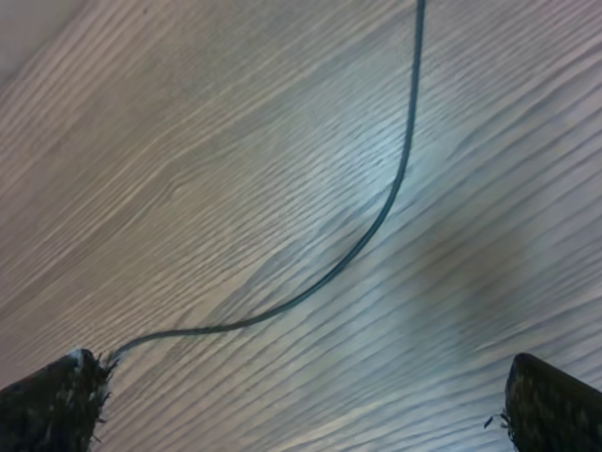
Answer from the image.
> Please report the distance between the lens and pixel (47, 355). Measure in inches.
14.0
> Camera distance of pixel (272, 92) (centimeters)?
28.7
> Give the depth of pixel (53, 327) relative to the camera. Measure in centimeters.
35.1
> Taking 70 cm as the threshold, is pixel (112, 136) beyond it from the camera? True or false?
False
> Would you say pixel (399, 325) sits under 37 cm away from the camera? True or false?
True
